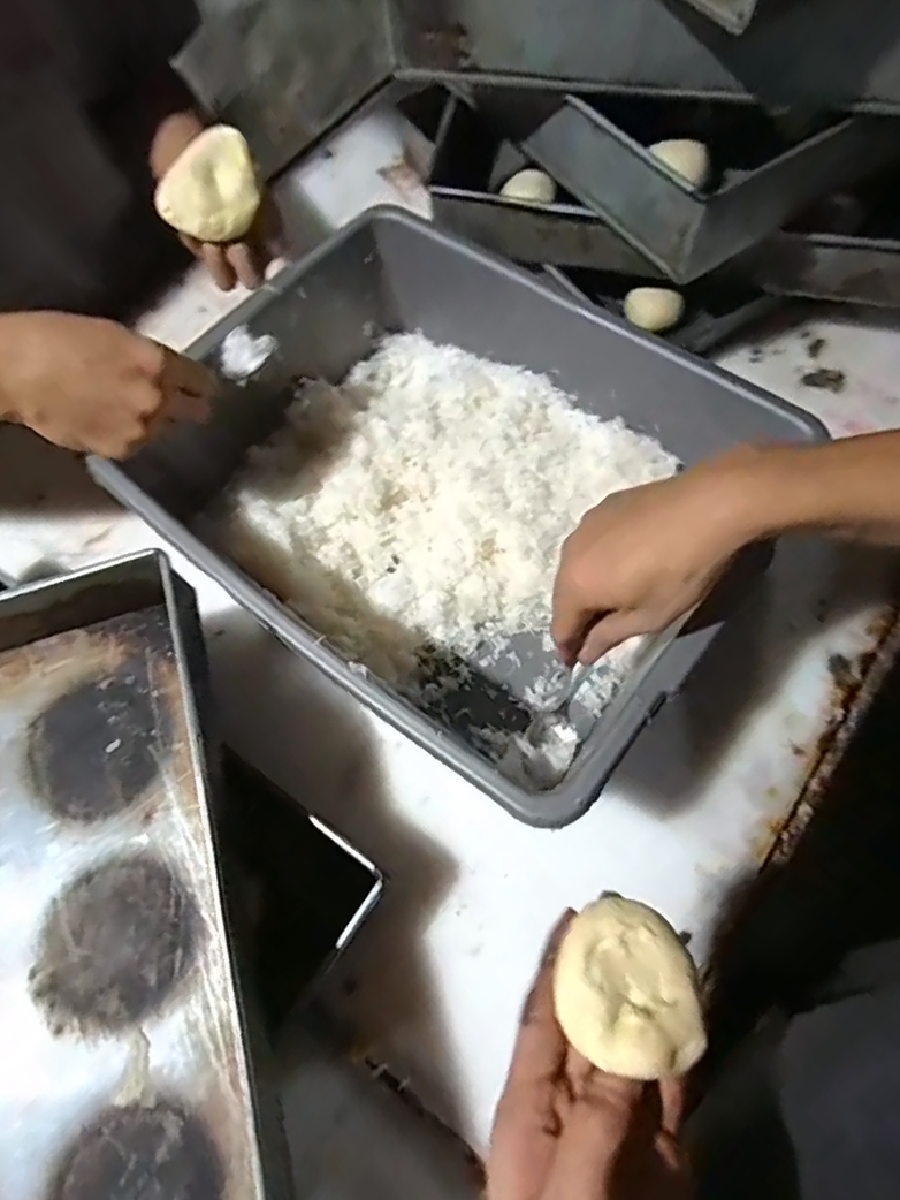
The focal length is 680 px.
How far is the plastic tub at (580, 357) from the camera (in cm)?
48.2
